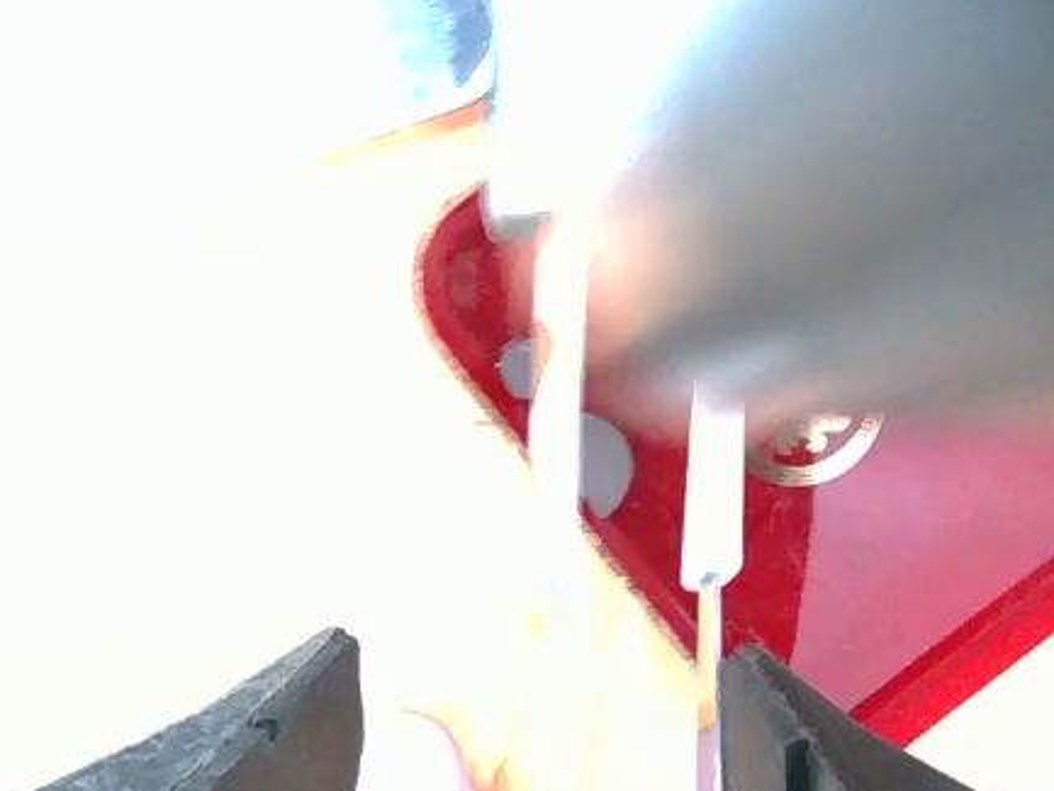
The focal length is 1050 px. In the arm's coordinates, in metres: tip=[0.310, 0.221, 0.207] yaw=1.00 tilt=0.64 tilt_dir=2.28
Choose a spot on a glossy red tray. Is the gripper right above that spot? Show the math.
Glossy red tray: at (943, 536)
Where the gripper would land: (440, 431)
Offset right in the image ≈ 0.172 m
Offset up in the image ≈ -0.044 m
Image right, in the arm's axes = (cos(yaw), sin(yaw)) = (cos(1.00), sin(1.00)) = (0.540, 0.841)
Image up, in the arm's axes = (-sin(yaw), cos(yaw)) = (-0.841, 0.540)
Move = offset right * image right + offset up * image up = 0.172 * (0.540, 0.841) + (-0.044) * (-0.841, 0.540) = (0.130, 0.121) m
New position = tip + move = (0.310, 0.221) + (0.130, 0.121) = (0.440, 0.342) m
Distance to move = sqrt(0.130^2 + 0.121^2) = 0.178 m
Lined up (within 0.02 m)? 0.178 >= 0.02, so no
